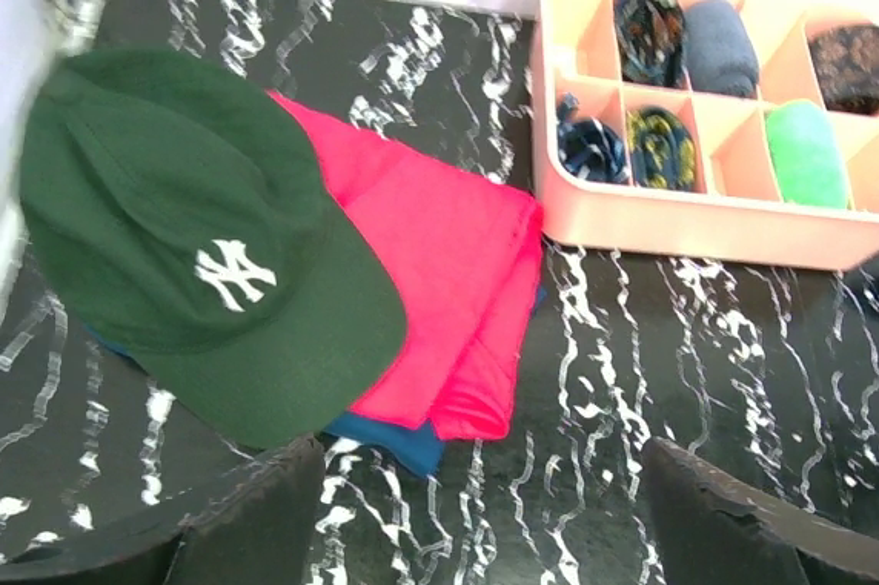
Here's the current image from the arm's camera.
Question: What's the horizontal offset of the pink tray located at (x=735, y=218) from the tool tip in this view in cm?
Answer: 17.6 cm right.

Question: Is the dark green cap less than 10 cm from where the fingers end? Reply YES or NO.
Answer: NO.

Question: How far ahead, along the approach direction, is the pink tray from the gripper fingers in cm?
Answer: 28.7 cm.

Question: Along the gripper's pointing direction, how far is the fingertip plane from the red cloth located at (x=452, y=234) in cm?
Answer: 26.6 cm.

Question: left or right of the gripper, the red cloth?
Answer: Left.

